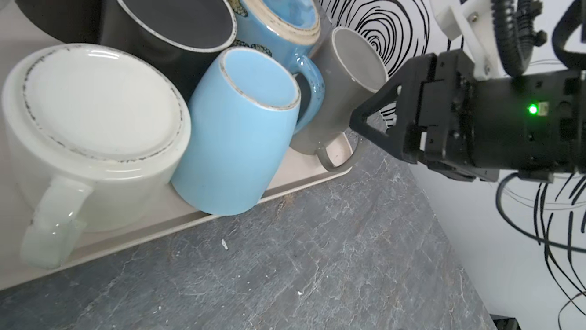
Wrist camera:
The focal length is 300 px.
Input: From the camera's view, which of right or left makes the statement 'the grey mug located at (350, 64) lies to the ___ of the light blue mug located at (245, 99)' true?
Output: right
Input: If the light blue mug located at (245, 99) were pushed toward the left edge of the photo, would it get horizontally farther from the grey mug located at (350, 64)?
Output: yes
